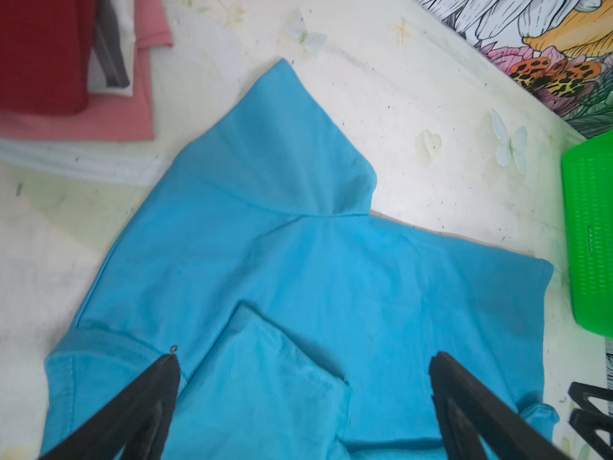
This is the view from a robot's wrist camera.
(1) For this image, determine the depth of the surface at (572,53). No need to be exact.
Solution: 41 centimetres
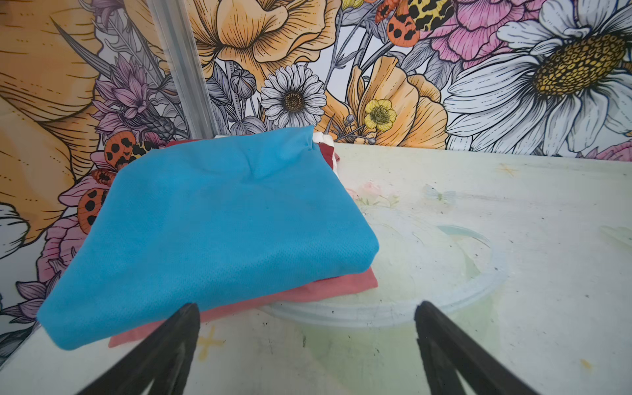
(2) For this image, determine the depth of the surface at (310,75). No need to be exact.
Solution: 40 centimetres
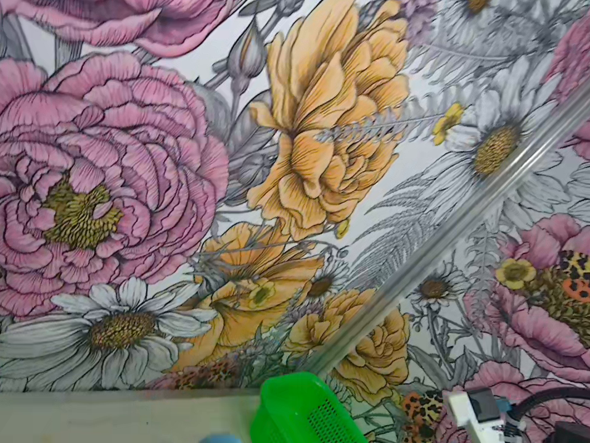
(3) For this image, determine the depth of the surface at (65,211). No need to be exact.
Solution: 45 centimetres
